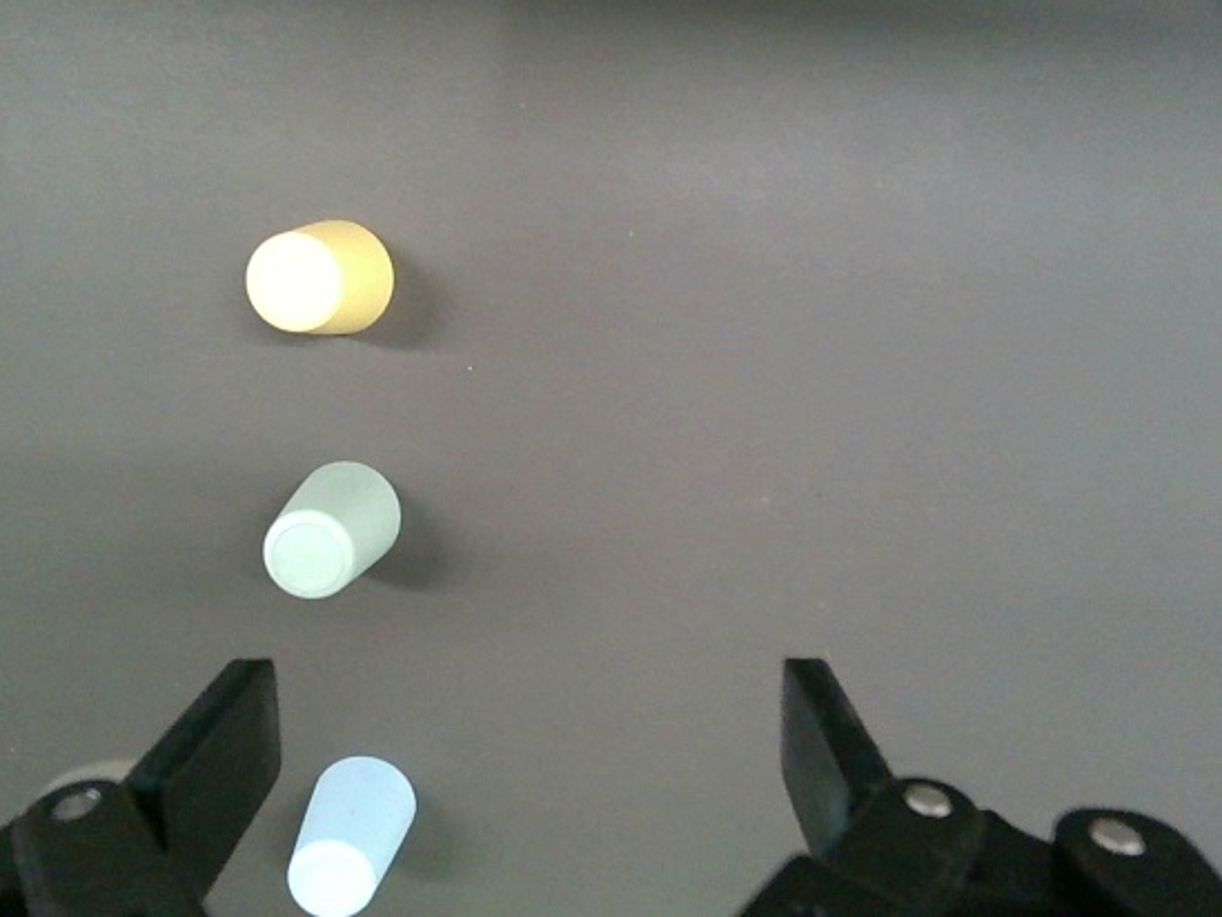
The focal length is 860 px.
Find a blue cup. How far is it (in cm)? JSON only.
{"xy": [350, 842], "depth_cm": 55.0}
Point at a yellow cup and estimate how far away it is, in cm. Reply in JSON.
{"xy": [319, 277], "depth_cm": 49.3}
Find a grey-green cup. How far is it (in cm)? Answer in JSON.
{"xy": [332, 530], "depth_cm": 51.2}
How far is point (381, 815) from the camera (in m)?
0.590
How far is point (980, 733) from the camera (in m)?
0.623
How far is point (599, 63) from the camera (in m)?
0.552
